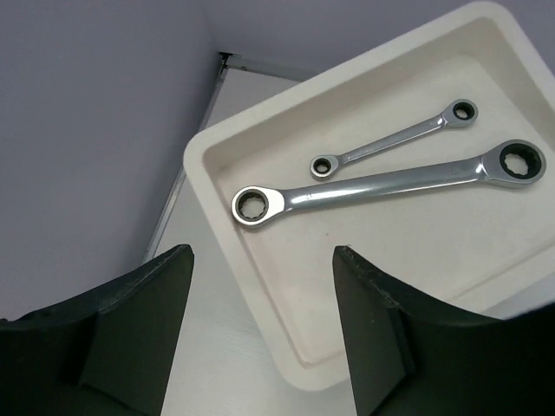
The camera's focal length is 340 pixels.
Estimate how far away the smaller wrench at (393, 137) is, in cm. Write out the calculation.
True size ≈ 13.7 cm
Endpoints: (310, 169), (476, 107)
Apparent size = √((476 − 310)² + (169 − 107)²) = 177 px
Depth = focal length × true size ÷ apparent size = 340 × 13.7 ÷ 177 = 26.3 cm
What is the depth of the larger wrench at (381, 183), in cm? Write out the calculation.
True size ≈ 23.0 cm
Endpoints: (231, 206), (544, 159)
Apparent size = √((544 − 231)² + (206 − 159)²) = 317 px
Depth = focal length × true size ÷ apparent size = 340 × 23.0 ÷ 317 = 24.7 cm
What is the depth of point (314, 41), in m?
0.515
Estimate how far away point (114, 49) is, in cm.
37.7
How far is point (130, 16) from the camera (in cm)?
38.7
